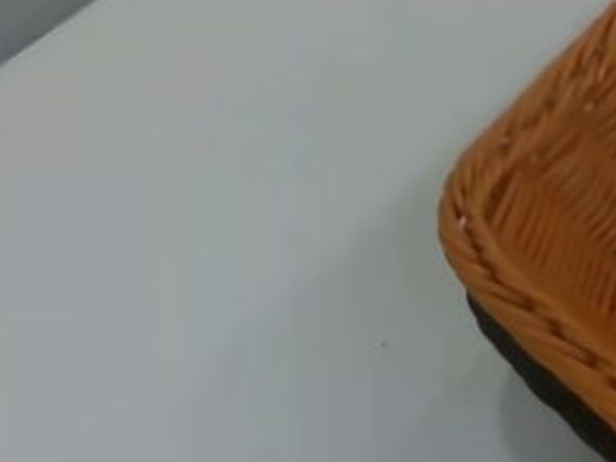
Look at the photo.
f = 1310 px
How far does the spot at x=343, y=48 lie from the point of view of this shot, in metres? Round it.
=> 0.63
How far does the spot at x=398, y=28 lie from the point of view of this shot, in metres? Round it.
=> 0.62
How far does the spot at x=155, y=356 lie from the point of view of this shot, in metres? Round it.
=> 0.57
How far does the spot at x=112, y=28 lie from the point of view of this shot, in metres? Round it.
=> 0.69
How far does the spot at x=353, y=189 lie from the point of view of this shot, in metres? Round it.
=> 0.58
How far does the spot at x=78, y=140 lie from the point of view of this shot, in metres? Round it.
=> 0.65
